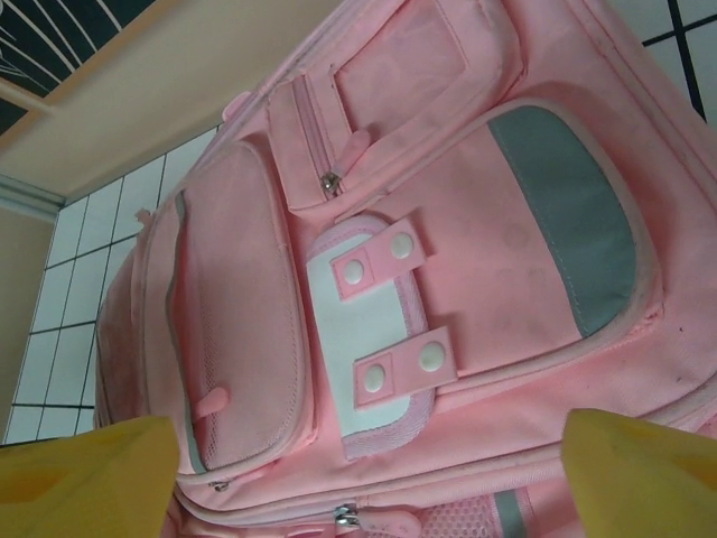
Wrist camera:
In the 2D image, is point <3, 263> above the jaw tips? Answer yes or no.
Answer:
Yes.
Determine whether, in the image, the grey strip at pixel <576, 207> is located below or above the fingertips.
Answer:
The grey strip at pixel <576, 207> appears above the fingertips in the image.
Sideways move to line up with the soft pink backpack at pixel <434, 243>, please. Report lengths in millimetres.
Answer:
33 mm right, roughly.
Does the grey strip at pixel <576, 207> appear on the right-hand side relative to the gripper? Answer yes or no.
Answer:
Yes
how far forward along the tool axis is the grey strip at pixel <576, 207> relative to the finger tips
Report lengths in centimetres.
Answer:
9.9 cm in the pointing direction.
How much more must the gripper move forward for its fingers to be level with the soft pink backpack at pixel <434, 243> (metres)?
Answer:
0.126 m from the fingertips.
